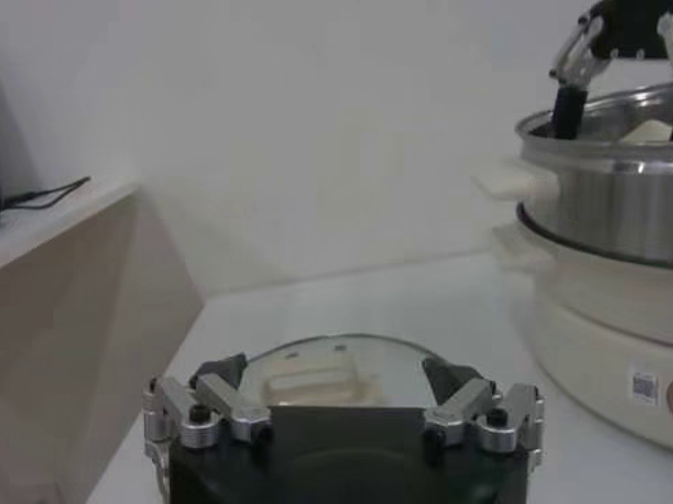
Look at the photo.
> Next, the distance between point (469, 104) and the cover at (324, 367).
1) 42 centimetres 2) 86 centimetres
1)
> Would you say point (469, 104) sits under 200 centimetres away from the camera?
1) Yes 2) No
1)
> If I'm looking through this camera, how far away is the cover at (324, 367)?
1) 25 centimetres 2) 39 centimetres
2)
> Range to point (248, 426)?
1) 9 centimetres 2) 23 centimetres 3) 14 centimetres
3)
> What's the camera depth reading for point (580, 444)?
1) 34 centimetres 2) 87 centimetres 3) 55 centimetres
1)
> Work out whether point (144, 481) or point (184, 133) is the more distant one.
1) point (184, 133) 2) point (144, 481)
1)
